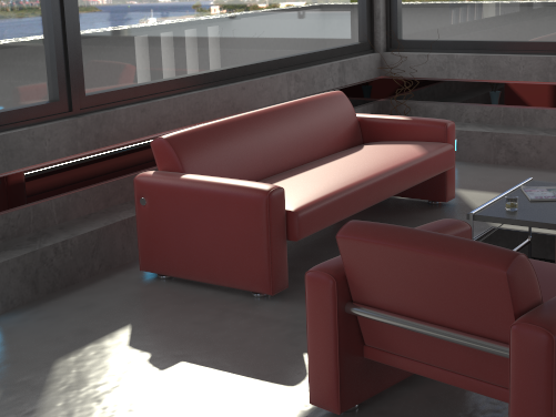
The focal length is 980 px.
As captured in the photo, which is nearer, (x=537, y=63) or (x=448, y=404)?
(x=448, y=404)

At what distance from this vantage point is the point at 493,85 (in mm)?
9332

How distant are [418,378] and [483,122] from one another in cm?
527

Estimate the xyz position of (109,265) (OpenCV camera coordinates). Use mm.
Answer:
(-1101, 371, 6435)

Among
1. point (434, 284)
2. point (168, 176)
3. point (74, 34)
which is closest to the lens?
point (434, 284)

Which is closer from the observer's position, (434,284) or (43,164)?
(434,284)

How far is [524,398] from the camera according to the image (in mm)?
3531

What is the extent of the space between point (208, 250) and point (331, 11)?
4135 mm

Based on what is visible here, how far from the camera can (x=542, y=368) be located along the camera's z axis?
11.3ft

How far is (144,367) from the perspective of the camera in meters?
4.88

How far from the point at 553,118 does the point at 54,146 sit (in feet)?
15.9

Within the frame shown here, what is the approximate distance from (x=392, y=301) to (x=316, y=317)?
0.36m

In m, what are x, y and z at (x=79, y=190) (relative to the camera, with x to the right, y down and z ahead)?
(-1.33, -0.12, 6.58)

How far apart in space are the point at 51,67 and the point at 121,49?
0.69 metres

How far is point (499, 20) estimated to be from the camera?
9.34m

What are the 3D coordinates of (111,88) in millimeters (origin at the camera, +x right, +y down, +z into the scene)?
(-1180, -854, 6931)

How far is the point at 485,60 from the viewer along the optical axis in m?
9.31

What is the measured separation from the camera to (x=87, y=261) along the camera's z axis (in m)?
6.26

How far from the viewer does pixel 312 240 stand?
6.93m

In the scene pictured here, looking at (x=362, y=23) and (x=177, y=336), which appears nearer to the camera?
(x=177, y=336)

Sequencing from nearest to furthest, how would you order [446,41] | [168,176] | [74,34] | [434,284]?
[434,284] → [168,176] → [74,34] → [446,41]

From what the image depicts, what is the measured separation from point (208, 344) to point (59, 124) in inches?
80.0

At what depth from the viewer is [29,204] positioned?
6226mm
